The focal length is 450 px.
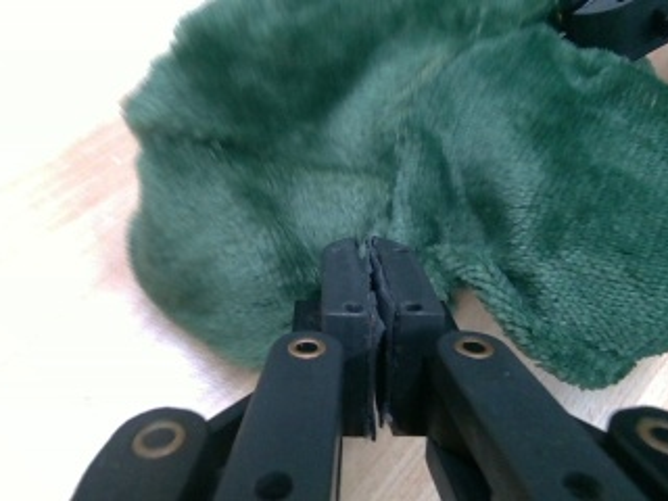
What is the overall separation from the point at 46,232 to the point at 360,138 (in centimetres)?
10.1

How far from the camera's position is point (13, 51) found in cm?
16.0

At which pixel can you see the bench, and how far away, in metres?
(3, 314), 0.124 metres

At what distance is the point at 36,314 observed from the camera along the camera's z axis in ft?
0.411

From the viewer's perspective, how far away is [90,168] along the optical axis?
147 millimetres

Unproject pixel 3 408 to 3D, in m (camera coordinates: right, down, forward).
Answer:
(-0.087, 0.041, 0.115)

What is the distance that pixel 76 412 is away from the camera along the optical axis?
11.8 centimetres

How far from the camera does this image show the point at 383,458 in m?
0.130

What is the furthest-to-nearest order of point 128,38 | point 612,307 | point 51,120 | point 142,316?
1. point 128,38
2. point 51,120
3. point 142,316
4. point 612,307

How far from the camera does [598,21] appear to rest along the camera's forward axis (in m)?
0.146

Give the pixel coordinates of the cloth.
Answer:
[460, 157]

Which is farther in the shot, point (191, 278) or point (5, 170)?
point (5, 170)

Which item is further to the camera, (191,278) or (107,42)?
(107,42)

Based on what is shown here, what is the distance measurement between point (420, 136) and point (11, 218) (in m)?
0.128

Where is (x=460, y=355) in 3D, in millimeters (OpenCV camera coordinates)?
(19, 16, 69)

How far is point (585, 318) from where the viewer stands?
96 millimetres

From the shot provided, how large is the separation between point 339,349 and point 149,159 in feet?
0.202

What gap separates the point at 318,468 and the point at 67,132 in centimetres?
15.0

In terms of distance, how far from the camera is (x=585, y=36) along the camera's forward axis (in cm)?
15.0
